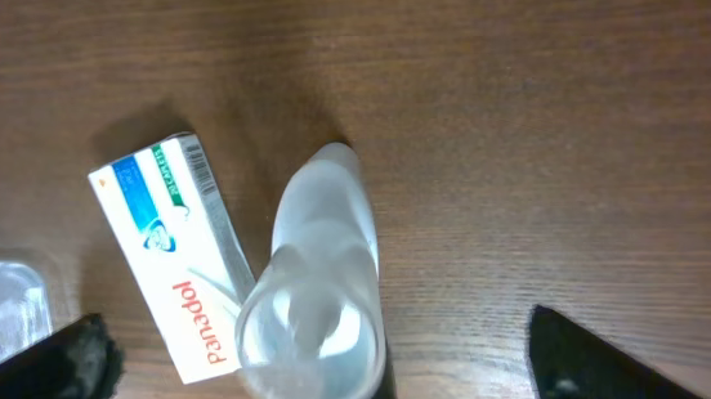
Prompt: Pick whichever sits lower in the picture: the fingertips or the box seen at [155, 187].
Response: the fingertips

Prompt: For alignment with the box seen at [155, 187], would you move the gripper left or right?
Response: left

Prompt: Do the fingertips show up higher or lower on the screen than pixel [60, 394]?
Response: higher

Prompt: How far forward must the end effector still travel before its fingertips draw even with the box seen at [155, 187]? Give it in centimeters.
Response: 11

